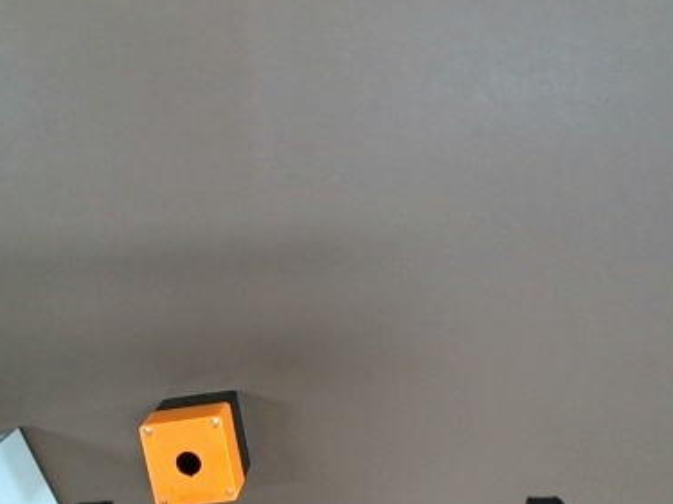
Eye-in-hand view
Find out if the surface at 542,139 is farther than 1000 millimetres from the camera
No.

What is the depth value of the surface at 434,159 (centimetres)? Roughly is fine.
The camera is 60 centimetres from the surface at 434,159.

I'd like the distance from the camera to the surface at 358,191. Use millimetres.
609 millimetres.

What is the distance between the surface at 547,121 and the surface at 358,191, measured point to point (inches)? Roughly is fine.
approx 7 inches

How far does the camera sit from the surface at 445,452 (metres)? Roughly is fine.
It's 0.64 metres away.

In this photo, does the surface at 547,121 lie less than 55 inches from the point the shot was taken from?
Yes.

